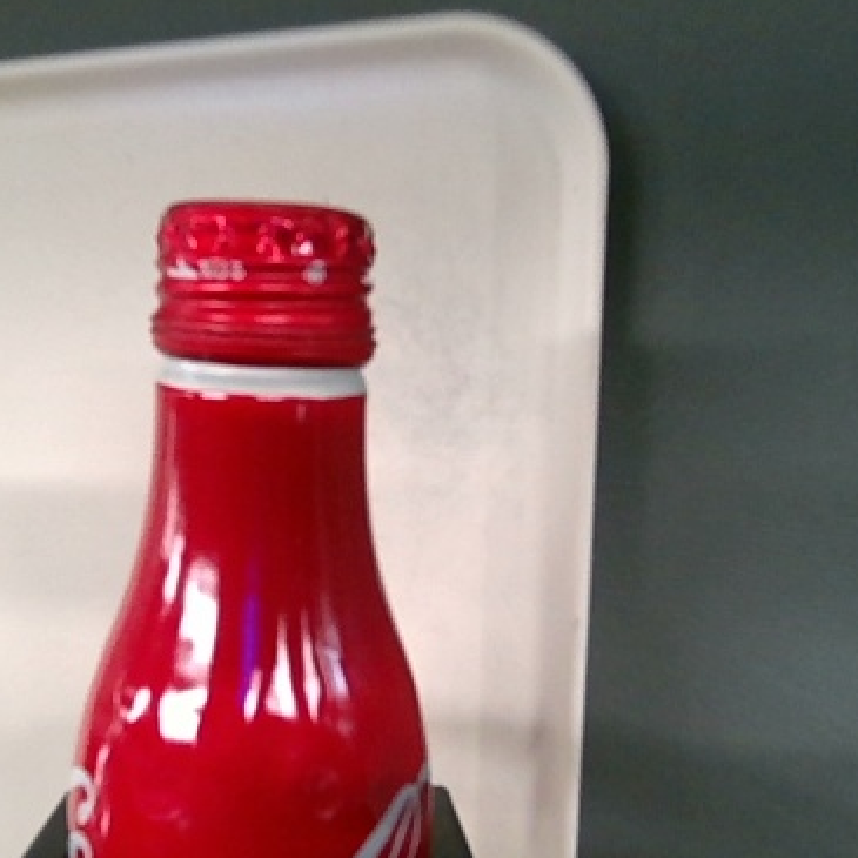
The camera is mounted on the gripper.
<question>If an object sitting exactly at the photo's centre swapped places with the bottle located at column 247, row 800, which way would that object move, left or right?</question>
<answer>Left.</answer>
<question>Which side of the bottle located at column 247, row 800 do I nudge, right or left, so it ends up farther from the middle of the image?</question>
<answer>Right.</answer>
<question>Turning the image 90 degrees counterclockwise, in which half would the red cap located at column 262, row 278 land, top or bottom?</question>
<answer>Bottom.</answer>
